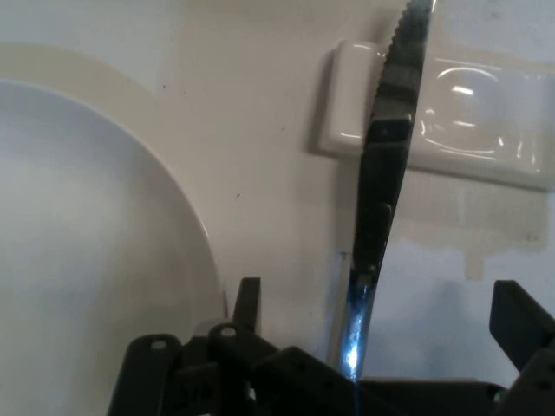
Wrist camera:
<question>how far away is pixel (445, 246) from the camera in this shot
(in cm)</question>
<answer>22.2</answer>
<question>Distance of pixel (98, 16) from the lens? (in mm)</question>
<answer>223</answer>
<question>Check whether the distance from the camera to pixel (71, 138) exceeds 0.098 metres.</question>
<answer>Yes</answer>
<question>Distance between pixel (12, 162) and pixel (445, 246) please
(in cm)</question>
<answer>18.2</answer>
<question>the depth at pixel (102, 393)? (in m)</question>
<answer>0.216</answer>
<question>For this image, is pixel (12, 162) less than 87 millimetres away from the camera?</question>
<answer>No</answer>
